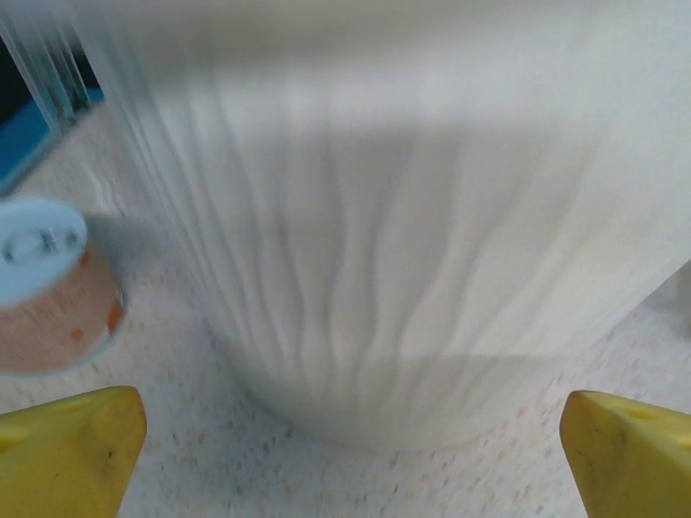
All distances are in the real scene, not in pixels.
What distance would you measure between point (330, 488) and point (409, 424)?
0.06m

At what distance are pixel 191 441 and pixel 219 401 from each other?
2.3 cm

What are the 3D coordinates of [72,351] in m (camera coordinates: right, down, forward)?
(-0.145, 0.049, 0.222)

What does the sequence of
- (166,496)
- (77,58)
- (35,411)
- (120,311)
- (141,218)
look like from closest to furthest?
(35,411)
(166,496)
(120,311)
(141,218)
(77,58)

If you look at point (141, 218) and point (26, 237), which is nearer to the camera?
point (26, 237)

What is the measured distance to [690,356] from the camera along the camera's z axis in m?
0.26

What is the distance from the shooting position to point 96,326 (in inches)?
8.96

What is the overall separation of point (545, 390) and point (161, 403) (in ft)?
0.69

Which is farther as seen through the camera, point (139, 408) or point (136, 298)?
point (136, 298)

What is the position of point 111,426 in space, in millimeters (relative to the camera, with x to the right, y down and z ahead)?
(-46, 33, 82)

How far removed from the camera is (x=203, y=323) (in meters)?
0.25

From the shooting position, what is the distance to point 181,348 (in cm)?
23.9

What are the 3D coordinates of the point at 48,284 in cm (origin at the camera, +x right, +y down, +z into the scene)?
(-13.9, 1.2, 19.4)

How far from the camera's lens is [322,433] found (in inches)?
7.78

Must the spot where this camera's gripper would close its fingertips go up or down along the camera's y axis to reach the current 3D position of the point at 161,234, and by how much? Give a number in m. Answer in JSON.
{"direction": "up", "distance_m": 0.051}

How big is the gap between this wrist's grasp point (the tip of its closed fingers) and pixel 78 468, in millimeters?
52

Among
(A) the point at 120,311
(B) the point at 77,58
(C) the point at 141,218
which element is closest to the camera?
(A) the point at 120,311

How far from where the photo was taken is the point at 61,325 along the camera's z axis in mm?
208

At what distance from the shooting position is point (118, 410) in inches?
3.31

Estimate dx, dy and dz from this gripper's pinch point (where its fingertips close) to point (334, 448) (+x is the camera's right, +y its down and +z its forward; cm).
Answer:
(-0.7, 6.0, 11.4)

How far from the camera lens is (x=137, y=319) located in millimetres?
251

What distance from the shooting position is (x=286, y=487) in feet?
0.64

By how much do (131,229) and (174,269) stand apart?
0.06 m

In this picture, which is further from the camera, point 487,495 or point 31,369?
point 31,369

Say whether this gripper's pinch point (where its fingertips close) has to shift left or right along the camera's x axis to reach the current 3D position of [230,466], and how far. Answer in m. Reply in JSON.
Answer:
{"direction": "left", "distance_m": 0.056}

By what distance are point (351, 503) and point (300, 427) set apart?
41 millimetres
